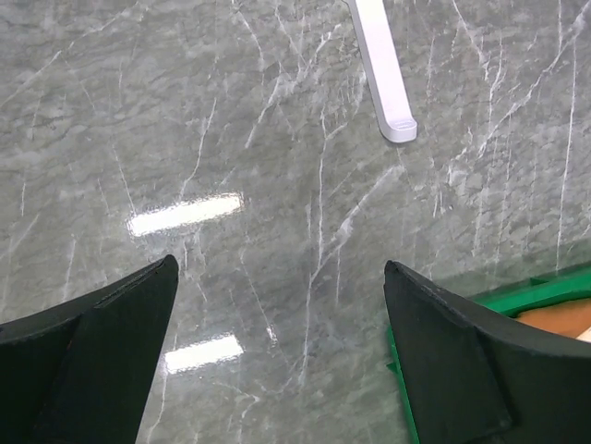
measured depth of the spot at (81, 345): 84 millimetres
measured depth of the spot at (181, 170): 354 millimetres
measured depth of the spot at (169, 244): 350 millimetres
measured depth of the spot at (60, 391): 77 millimetres
